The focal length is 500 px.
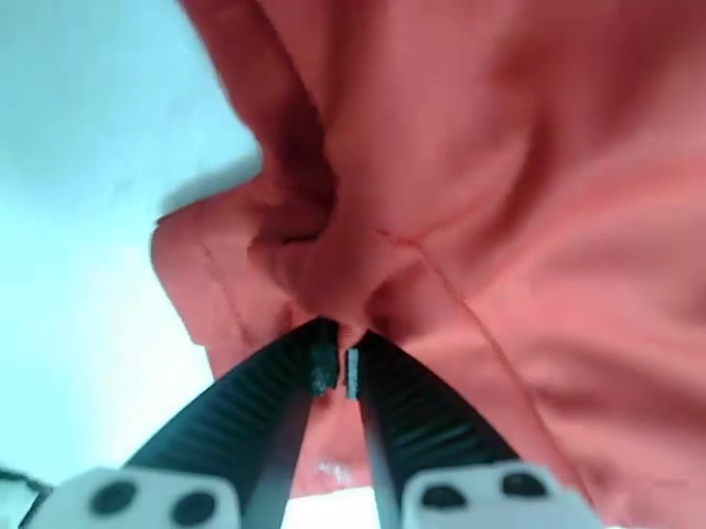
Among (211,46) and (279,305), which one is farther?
(279,305)

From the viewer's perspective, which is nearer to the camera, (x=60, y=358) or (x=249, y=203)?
(x=249, y=203)

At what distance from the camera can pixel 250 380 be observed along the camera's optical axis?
10.7cm

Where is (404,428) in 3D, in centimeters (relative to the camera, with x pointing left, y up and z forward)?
(-0.7, -3.1, 9.4)

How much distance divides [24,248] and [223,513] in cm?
11.7

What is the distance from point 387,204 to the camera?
0.394 feet

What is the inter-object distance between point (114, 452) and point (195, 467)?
135mm

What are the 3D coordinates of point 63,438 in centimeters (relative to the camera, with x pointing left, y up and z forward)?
(11.6, -6.7, 19.1)

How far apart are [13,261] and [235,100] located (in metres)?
0.09

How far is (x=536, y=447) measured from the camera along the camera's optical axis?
0.509 ft

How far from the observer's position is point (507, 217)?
0.12 metres

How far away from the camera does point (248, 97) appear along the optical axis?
115 mm

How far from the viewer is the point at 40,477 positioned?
8.17 inches

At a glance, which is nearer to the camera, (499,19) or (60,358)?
(499,19)

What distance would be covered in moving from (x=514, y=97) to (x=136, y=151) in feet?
0.30

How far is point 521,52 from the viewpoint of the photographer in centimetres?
10.5

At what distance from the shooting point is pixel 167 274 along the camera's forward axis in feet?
0.46

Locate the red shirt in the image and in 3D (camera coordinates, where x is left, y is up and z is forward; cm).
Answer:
(496, 164), at (-3.1, 2.4, 11.7)
